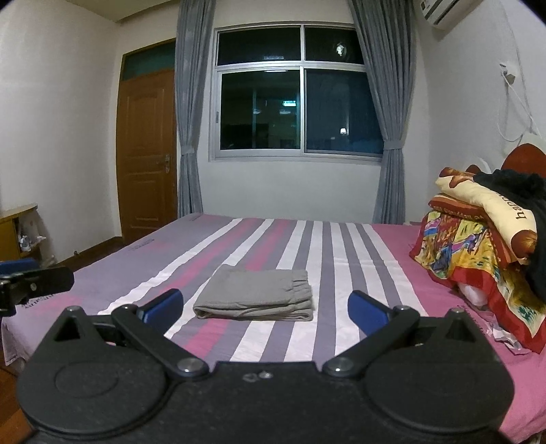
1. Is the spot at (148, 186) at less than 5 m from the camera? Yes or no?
Yes.
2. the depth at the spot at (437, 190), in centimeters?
Roughly 193.6 cm.
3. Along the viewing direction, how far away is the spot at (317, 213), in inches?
Roughly 94.3 in.
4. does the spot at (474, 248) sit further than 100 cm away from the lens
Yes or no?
No.
